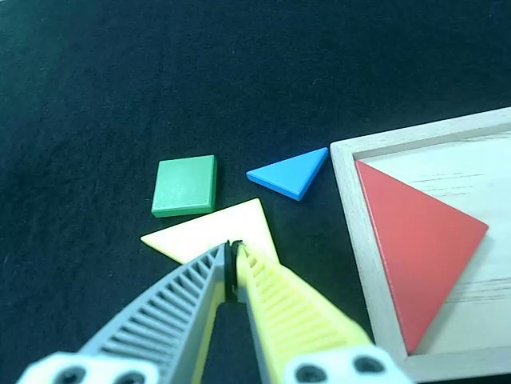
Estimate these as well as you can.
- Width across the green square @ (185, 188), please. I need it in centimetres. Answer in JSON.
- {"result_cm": 3.4}
